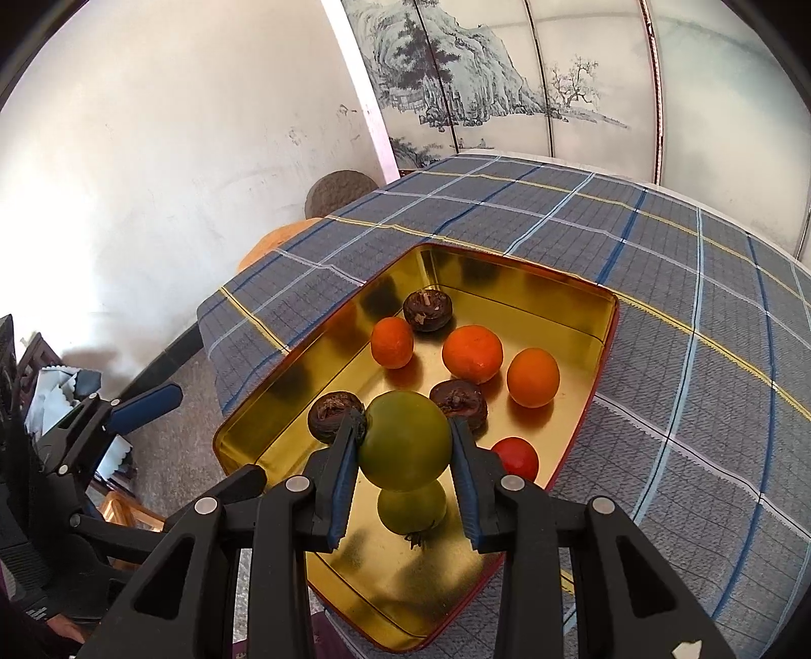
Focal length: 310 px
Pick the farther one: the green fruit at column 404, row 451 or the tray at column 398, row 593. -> The tray.
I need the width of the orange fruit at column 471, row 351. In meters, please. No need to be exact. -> Approx. 0.04 meters.
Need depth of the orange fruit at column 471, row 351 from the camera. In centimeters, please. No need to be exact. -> Approx. 19 centimeters.
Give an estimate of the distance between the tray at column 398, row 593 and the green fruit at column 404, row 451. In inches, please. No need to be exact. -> Approx. 4 inches.
